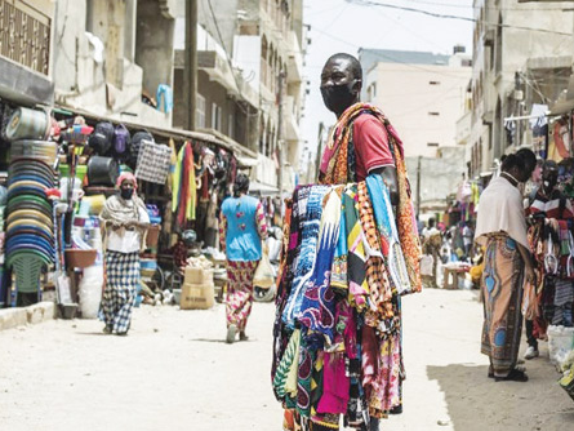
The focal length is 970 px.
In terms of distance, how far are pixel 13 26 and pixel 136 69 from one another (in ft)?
25.8

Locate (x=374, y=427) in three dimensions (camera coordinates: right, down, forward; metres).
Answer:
(0.40, 0.96, 4.38)

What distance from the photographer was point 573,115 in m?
9.86

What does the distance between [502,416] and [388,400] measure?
243cm

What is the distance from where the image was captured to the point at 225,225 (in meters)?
11.1

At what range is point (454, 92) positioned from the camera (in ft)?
247

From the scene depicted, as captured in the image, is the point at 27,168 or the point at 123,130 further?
the point at 123,130

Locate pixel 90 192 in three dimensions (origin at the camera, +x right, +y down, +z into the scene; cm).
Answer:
(-287, -33, 1434)

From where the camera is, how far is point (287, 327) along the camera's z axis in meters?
4.22

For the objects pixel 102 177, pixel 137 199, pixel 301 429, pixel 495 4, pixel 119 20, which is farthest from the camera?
pixel 495 4

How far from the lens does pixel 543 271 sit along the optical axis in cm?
973

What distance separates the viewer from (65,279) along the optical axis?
1276 centimetres

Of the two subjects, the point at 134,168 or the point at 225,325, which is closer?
the point at 225,325

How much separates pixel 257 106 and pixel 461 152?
2581cm

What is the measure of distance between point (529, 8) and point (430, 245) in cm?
1016

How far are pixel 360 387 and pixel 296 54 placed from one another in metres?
46.8

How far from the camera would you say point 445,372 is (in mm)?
8670

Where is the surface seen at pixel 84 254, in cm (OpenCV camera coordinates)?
(-267, 52, 1292)

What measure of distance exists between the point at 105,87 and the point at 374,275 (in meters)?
14.6

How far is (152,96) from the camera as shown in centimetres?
2399

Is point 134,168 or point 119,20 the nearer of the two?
point 134,168

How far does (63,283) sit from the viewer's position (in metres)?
12.7

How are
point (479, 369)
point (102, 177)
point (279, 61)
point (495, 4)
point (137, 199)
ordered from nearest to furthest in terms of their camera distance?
point (479, 369) < point (137, 199) < point (102, 177) < point (495, 4) < point (279, 61)
